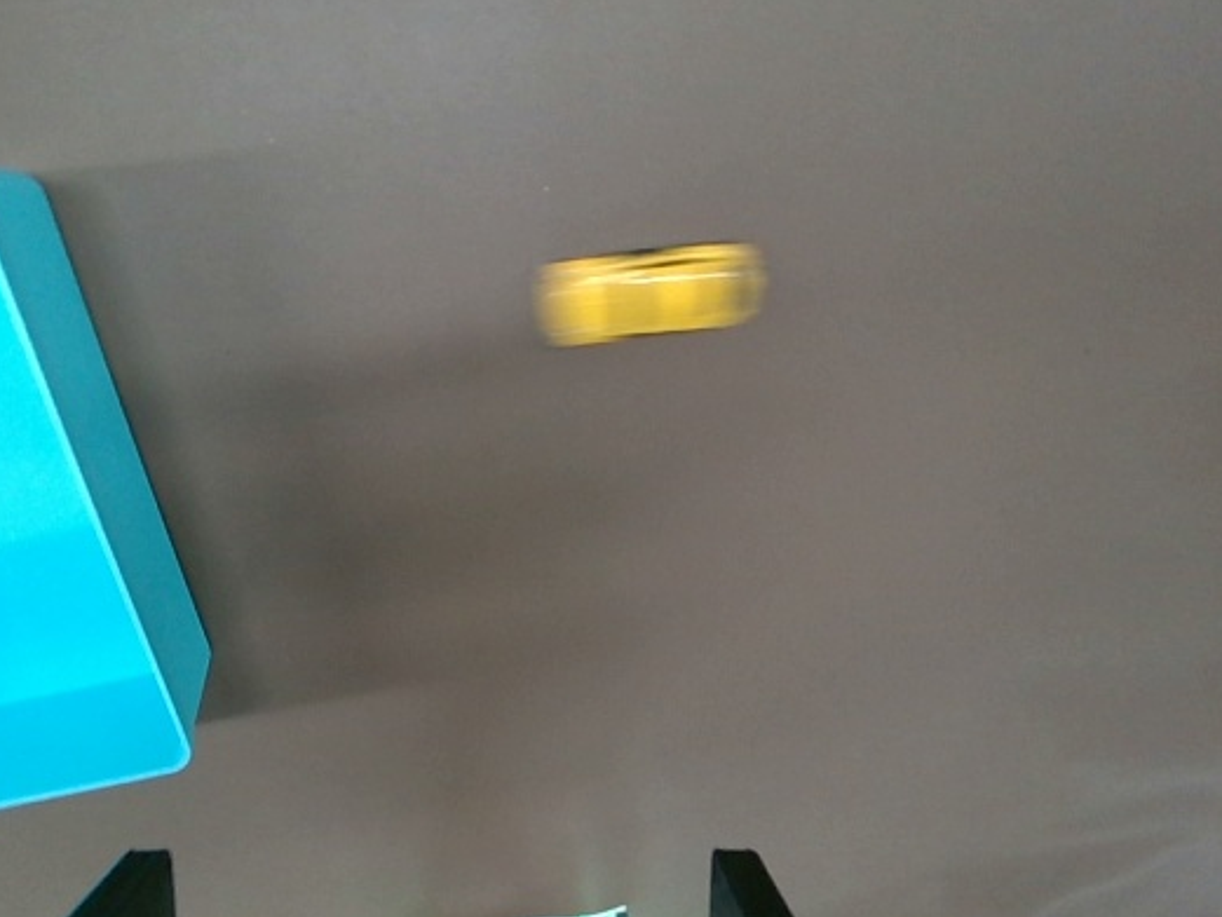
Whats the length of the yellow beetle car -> roughly 13 centimeters
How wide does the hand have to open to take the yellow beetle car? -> roughly 5 centimeters
